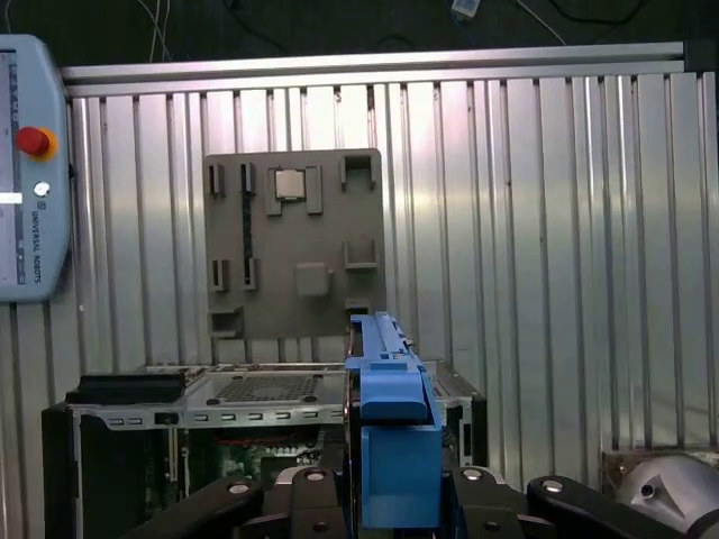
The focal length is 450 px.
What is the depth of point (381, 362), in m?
0.142
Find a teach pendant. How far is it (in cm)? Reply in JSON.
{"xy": [28, 168], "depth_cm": 49.3}
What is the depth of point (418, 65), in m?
0.533
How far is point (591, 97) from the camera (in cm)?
53.6
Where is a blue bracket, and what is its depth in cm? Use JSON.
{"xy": [392, 421], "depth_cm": 12.0}
